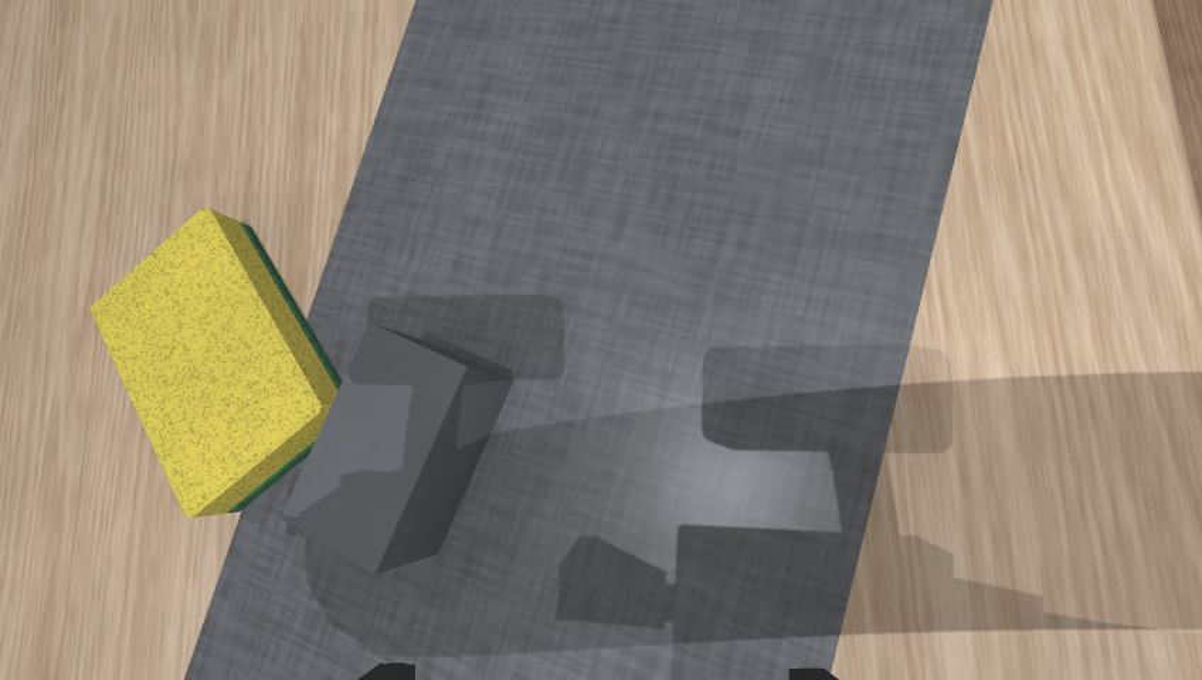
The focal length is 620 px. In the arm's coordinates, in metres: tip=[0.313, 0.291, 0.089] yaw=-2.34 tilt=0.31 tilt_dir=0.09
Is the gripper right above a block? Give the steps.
Block: at (396, 451)
Going straight down, the gripper lands at: (681, 560)
Gap right in the picture ≈ -0.091 m
Gap up in the picture ≈ 0.038 m
Picture right, in the arm's axes = (cos(yaw), sin(yaw)) = (cos(-2.34), sin(-2.34)) = (-0.696, -0.718)
Picture up, in the arm's axes = (-sin(yaw), cos(yaw)) = (0.718, -0.696)
Move = gap right × picture right + gap up × picture up = -0.091 × (-0.696, -0.718) + 0.038 × (0.718, -0.696) = (0.091, 0.039) m
New position = tip + move = (0.313, 0.291) + (0.091, 0.039) = (0.404, 0.330) m
Length of the move = √(0.091² + 0.039²) = 0.099 m
Lined up (within 0.02 m)? 0.099 ≥ 0.02, so no
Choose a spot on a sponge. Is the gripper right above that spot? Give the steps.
Sponge: at (217, 363)
Going straight down, the gripper lands at: (681, 560)
Gap right in the picture ≈ -0.187 m
Gap up in the picture ≈ 0.074 m
Picture right, in the arm's axes = (cos(yaw), sin(yaw)) = (cos(-2.34), sin(-2.34)) = (-0.696, -0.718)
Picture up, in the arm's axes = (-sin(yaw), cos(yaw)) = (0.718, -0.696)
Move = gap right × picture right + gap up × picture up = -0.187 × (-0.696, -0.718) + 0.074 × (0.718, -0.696) = (0.183, 0.083) m
New position = tip + move = (0.313, 0.291) + (0.183, 0.083) = (0.496, 0.374) m
Length of the move = √(0.183² + 0.083²) = 0.201 m
Lined up (within 0.02 m)? 0.201 ≥ 0.02, so no
